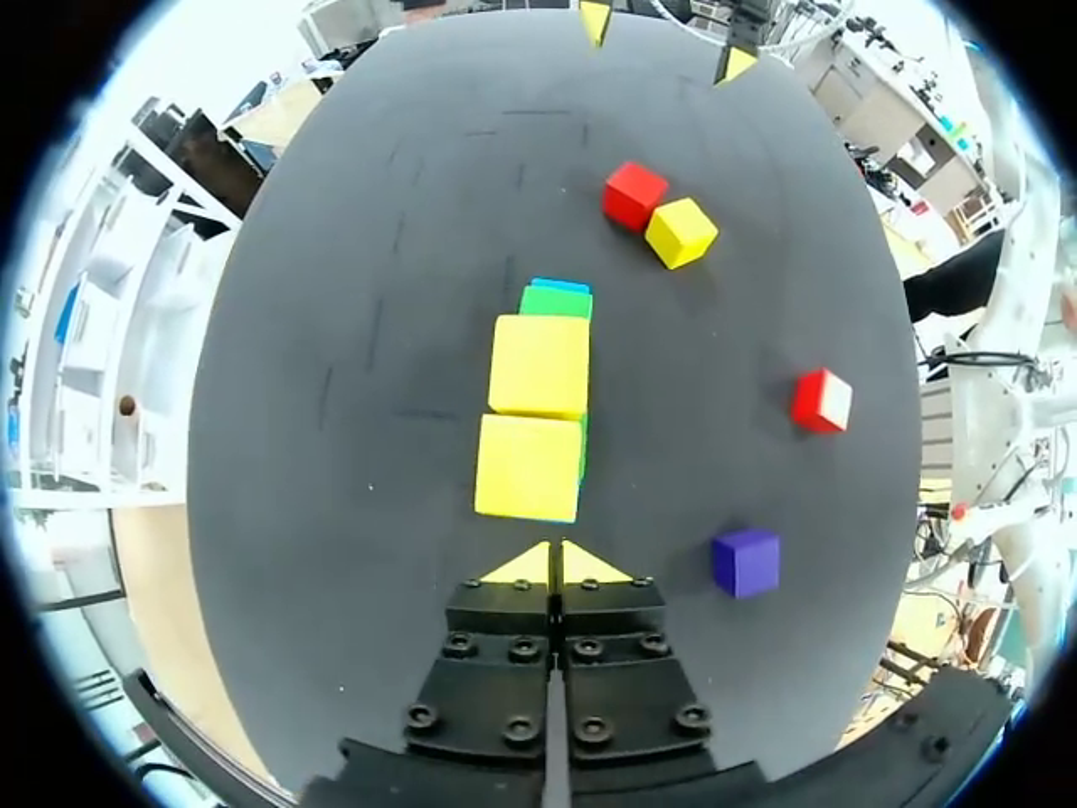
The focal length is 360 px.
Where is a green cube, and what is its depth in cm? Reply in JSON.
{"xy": [541, 298], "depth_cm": 14.3}
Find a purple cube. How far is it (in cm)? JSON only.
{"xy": [746, 556], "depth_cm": 15.7}
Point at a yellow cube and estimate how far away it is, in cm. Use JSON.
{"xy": [679, 234], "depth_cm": 17.9}
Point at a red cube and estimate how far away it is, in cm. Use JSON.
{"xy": [633, 189], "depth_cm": 18.3}
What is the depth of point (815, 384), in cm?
17.7
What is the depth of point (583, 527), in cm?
18.9
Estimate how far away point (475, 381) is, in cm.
19.9
